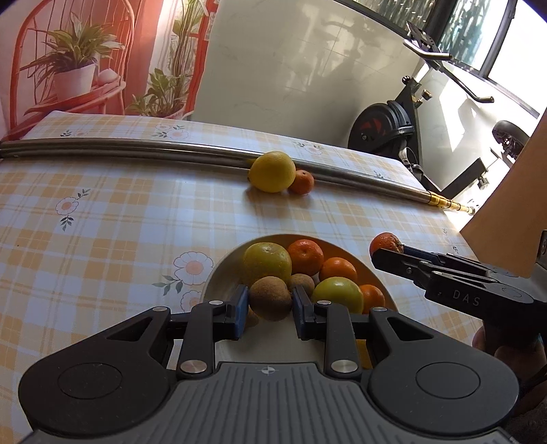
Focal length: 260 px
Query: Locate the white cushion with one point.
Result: I can't spot any white cushion.
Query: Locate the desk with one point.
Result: (120, 219)
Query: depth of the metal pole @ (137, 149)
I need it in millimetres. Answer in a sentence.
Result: From the look of it, the metal pole @ (137, 149) is 311 millimeters from the camera.
